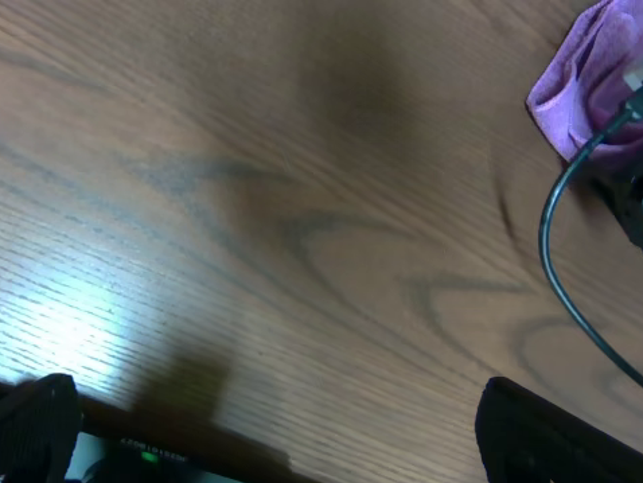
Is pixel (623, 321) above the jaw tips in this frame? Yes.
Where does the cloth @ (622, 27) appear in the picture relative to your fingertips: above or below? Above.
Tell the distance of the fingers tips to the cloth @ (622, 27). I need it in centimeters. 44.2 cm.
